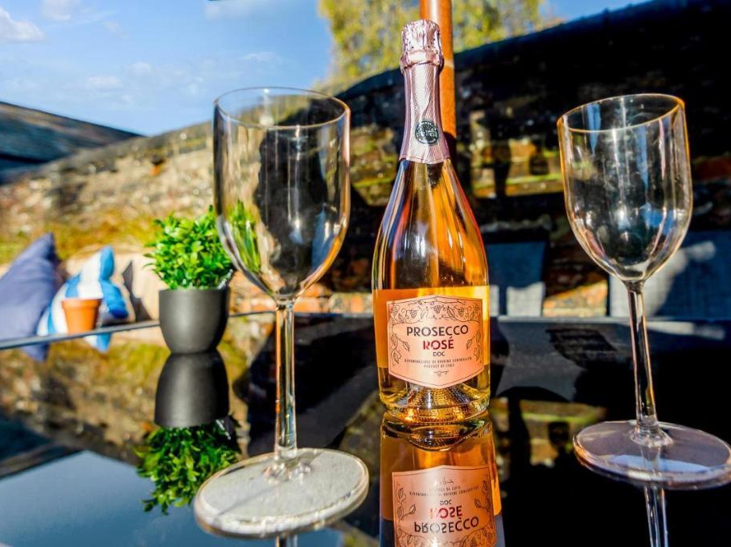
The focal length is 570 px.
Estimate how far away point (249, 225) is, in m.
0.325
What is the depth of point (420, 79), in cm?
41.3
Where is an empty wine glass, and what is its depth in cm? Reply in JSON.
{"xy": [282, 261], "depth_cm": 32.4}
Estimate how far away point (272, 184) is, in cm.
32.8
